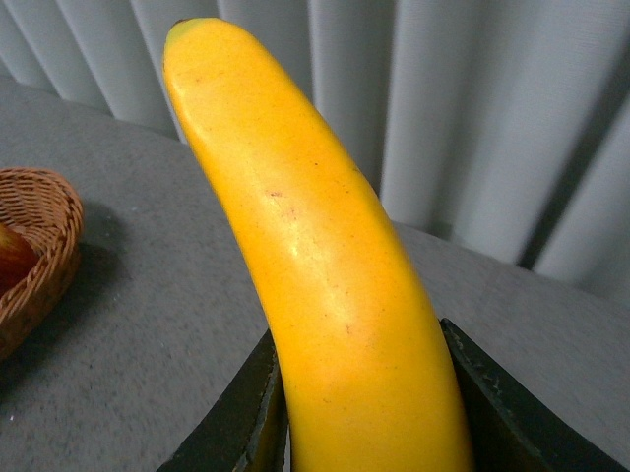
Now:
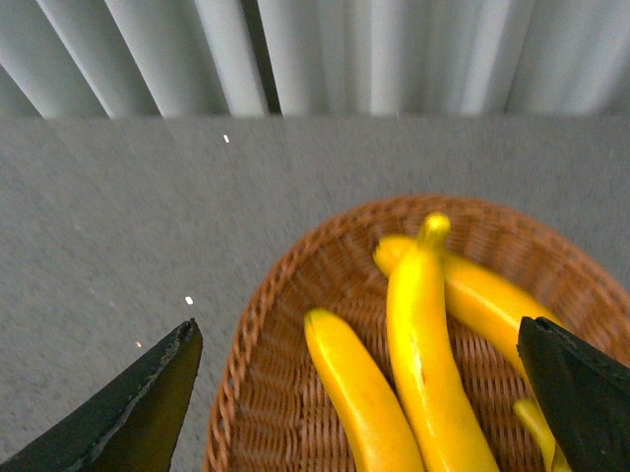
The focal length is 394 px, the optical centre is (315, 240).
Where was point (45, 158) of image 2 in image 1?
hidden
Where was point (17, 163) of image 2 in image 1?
[214, 218]
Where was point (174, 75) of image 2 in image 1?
[420, 181]
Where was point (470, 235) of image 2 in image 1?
out of view
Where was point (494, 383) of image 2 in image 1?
out of view
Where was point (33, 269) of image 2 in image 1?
[202, 386]
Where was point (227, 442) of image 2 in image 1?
out of view
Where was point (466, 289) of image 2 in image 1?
out of view
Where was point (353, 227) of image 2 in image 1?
out of view
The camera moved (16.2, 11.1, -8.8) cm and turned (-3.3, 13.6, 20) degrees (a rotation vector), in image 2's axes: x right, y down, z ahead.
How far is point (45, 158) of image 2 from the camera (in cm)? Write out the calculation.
Match in image 1: hidden, so can't triangulate
Estimated depth ≈ 50.7 cm
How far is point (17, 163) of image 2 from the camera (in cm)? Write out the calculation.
Match in image 1: (214, 218)
Lens distortion: small
With the camera's turn undone = (214, 218) rotated by (3.3, -13.6, -20) degrees = (101, 249)
Shift in y = 249 - 163 = 86 px
Pixels from centre = 249 - 240 = 9 px
Depth = (focal length * move down - pixels from centre * move ahead) / shift = (394 * 11.1 - 9 * (-8.8)) / 86 = (4373.4 - (-79.2)) / 86 = 4452.6 / 86 = 51.8 cm
